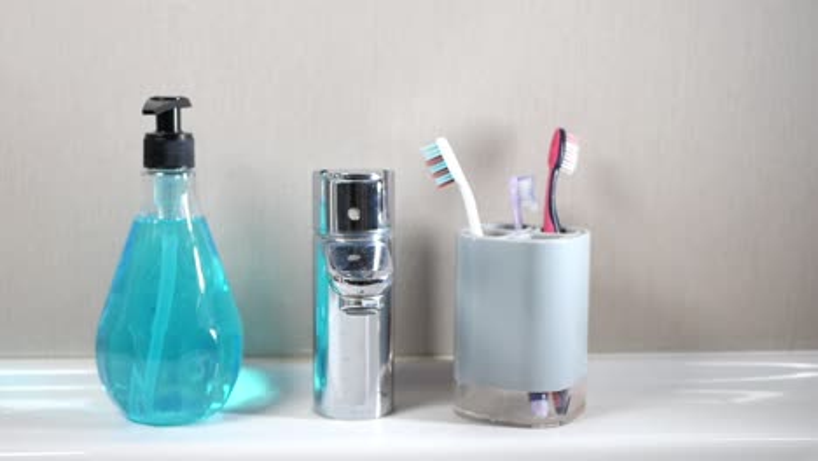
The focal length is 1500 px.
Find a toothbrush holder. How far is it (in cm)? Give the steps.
Pixel: (521, 325)
Edges: (518, 425), (525, 229)
Span in the image = √((525 - 518)² + (425 - 229)²) = 196 px
Actual span ≈ 10.9 cm
Distance from the camera = focal length × actual span / span in the image = 1500 × 10.9 / 196 = 83.4 cm
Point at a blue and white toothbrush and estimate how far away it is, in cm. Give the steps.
Pixel: (451, 175)
Edges: (432, 144), (481, 236)
Span in the image = √((481 - 432)² + (236 - 144)²) = 104 px
Actual span ≈ 6.0 cm
Distance from the camera = focal length × actual span / span in the image = 1500 × 6.0 / 104 = 86.5 cm
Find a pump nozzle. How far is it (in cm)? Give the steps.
Pixel: (168, 135)
Edges: (165, 96), (170, 168)
Span in the image = √((170 - 165)² + (168 - 96)²) = 72 px
Actual span ≈ 4.0 cm
Distance from the camera = focal length × actual span / span in the image = 1500 × 4.0 / 72 = 83.3 cm
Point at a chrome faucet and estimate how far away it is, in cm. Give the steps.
Pixel: (352, 294)
Edges: (352, 172), (352, 418)
Span in the image = 418 - 172 = 246 px
Actual span ≈ 13.8 cm
Distance from the camera = focal length × actual span / span in the image = 1500 × 13.8 / 246 = 84.1 cm
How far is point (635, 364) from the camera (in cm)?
93.0
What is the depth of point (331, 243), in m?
0.831
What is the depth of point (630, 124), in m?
0.919
